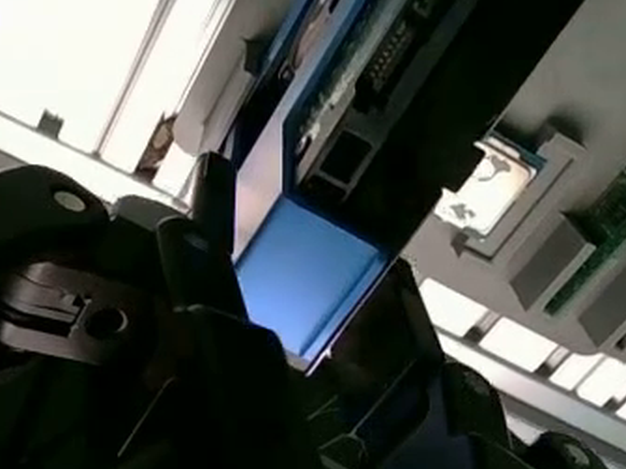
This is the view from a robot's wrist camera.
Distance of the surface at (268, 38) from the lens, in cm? 26.1 cm
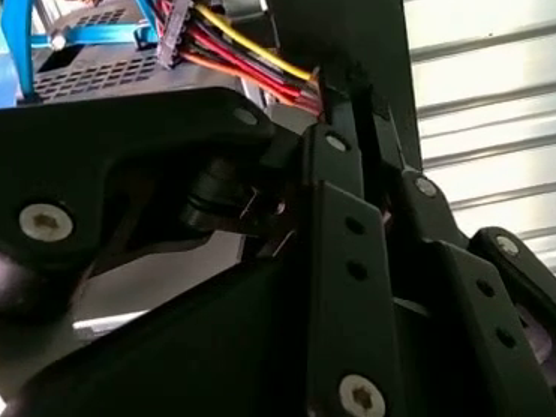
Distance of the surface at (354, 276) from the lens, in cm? 8.7 cm
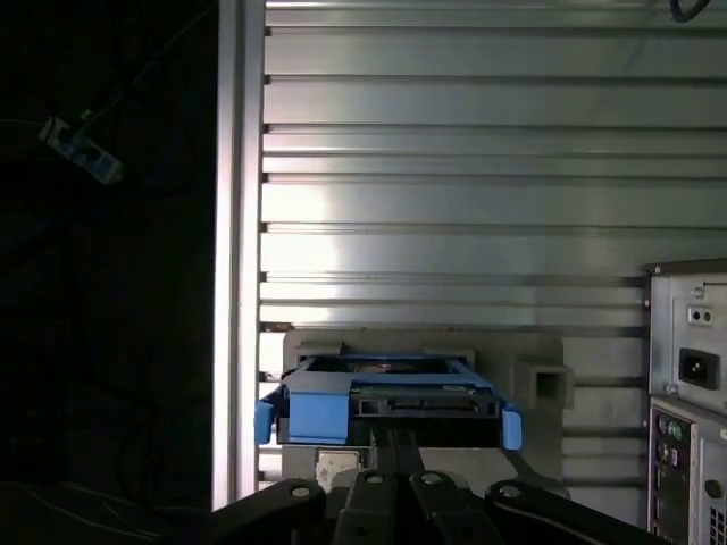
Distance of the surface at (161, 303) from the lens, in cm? 119.5 cm
